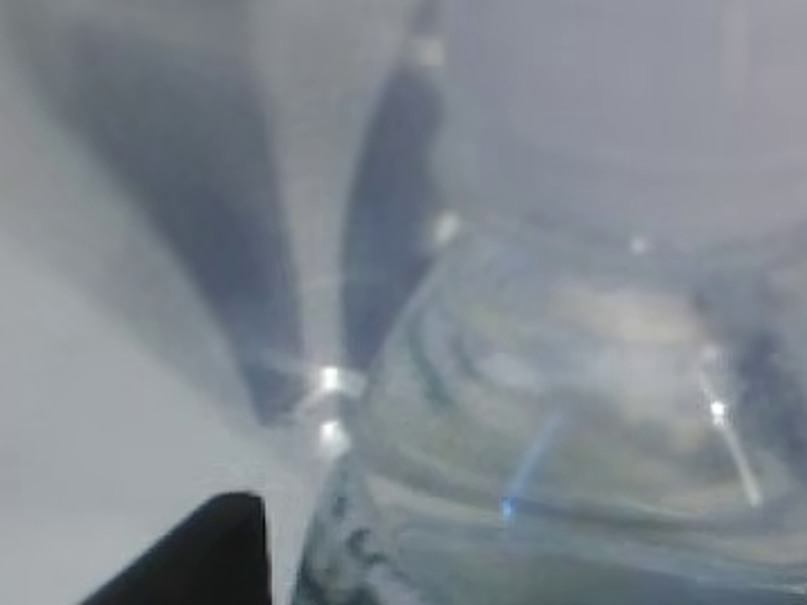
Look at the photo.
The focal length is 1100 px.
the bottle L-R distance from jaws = 0.6 centimetres right
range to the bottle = 13.0 centimetres
